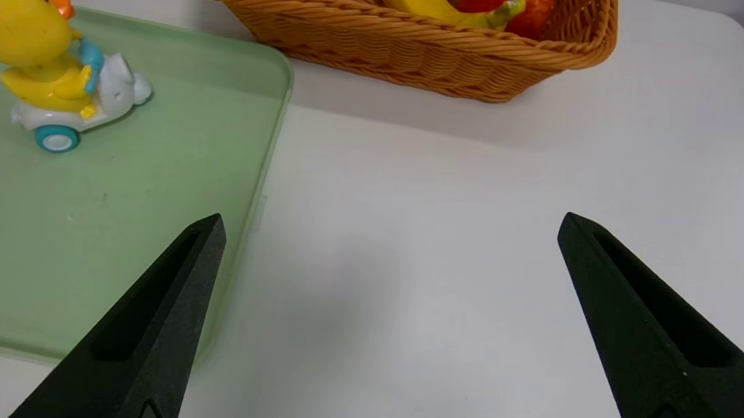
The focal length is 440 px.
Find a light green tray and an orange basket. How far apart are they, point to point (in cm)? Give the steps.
Light green tray: at (46, 225), depth ≈ 29.8 cm
Orange basket: at (374, 41), depth ≈ 30.3 cm
Offset in the image plane ≈ 25.8 cm
Depth offset = 30.3 − 29.8 = 0.5 cm
Distance = √(offset in the image plane² + depth offset²) = √(25.8² + 0.5²) = 25.8 cm
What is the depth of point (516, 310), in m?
0.300
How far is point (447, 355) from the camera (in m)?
0.286
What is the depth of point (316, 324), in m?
0.288
